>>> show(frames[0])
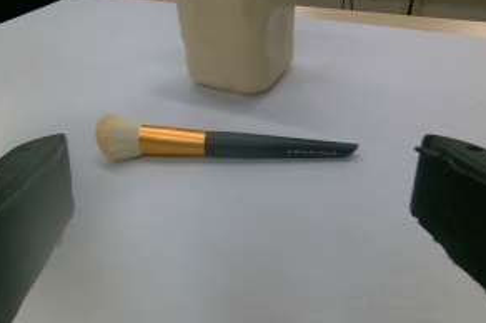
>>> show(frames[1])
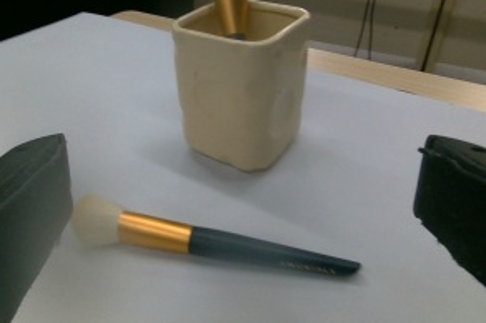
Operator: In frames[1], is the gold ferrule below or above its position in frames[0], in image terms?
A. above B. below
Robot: B. below
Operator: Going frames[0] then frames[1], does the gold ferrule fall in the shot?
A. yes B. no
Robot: A. yes
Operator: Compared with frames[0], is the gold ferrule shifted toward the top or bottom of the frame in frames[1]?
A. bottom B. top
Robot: A. bottom
